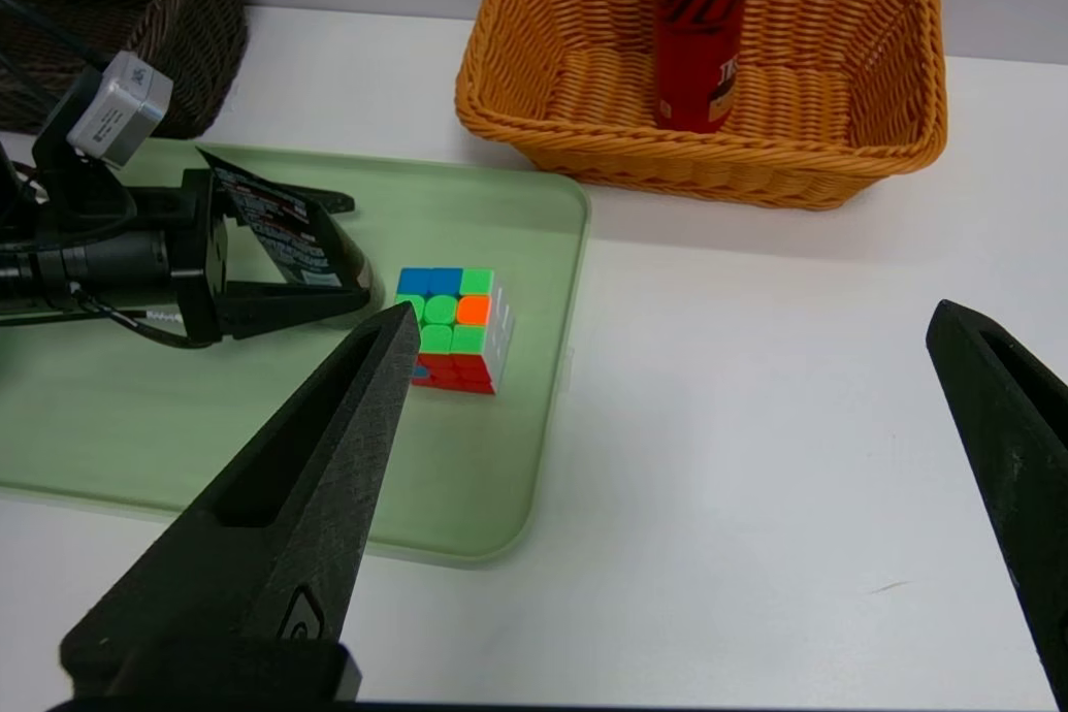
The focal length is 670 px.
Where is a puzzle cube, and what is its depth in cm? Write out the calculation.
Position in the image: (454, 294)
Edge pixels: (454, 268), (454, 390)
Apparent size = 390 - 268 = 122 px
Real size ≈ 7.4 cm
Distance from the camera = focal length · real size / apparent size = 670 · 7.4 / 122 = 40.6 cm
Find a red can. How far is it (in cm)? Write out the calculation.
Position in the image: (692, 31)
Edge pixels: (655, 54), (737, 54)
Apparent size = 737 - 655 = 82 px
Real size ≈ 5.2 cm
Distance from the camera = focal length · real size / apparent size = 670 · 5.2 / 82 = 42.5 cm
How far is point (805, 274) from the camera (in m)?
0.450
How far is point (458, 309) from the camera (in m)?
0.379
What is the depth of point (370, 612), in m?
0.365
